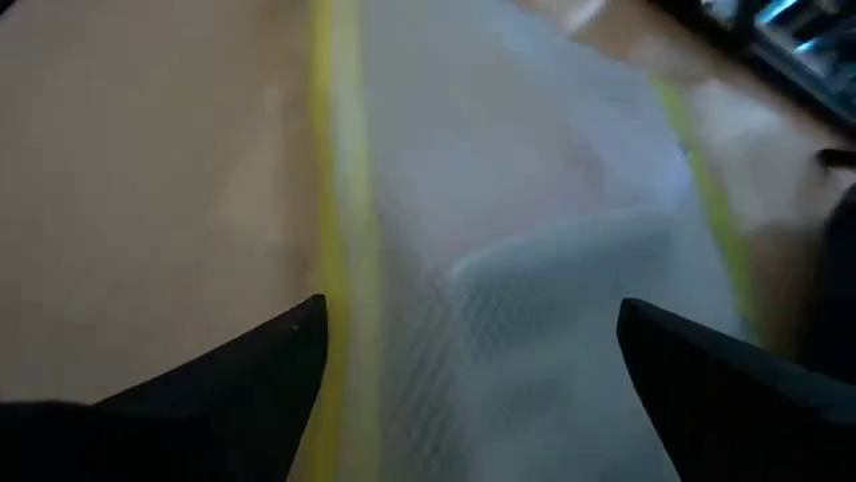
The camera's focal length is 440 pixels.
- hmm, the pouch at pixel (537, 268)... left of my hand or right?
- With respect to the fingers, the pouch at pixel (537, 268) is located on the right.
